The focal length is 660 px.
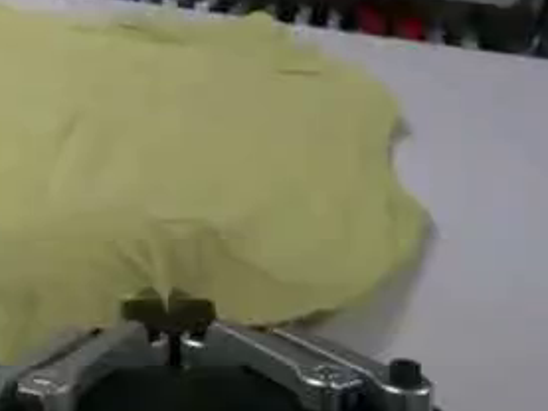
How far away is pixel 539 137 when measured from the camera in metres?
0.548

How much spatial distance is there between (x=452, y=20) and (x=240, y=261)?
1.381m

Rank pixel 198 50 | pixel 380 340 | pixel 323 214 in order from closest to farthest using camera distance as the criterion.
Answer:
pixel 380 340 < pixel 323 214 < pixel 198 50

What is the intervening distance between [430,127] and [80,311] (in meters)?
0.341

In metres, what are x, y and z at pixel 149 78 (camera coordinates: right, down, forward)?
(-0.101, -0.103, 0.517)

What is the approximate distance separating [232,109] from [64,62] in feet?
0.492

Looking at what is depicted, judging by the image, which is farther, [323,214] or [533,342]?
[323,214]

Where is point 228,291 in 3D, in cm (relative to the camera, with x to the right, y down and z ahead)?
(-2.3, 4.0, 31.2)

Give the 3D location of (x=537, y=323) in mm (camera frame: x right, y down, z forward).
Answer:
(123, 56, 346)

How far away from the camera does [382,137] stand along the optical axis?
0.482 metres

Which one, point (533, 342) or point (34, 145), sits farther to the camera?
point (34, 145)

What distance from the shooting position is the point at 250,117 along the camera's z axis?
48.3 centimetres

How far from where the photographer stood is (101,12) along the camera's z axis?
2.182 ft

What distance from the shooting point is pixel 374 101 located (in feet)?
1.744

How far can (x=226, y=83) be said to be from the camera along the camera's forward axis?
0.532m

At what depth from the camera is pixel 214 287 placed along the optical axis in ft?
1.023

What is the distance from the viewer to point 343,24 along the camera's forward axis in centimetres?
151.3

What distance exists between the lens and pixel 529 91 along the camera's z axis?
0.637 meters

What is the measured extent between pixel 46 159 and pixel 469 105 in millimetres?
363

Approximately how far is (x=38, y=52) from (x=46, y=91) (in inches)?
3.15

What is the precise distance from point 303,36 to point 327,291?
42.4 cm

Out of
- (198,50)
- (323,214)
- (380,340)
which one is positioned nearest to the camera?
(380,340)
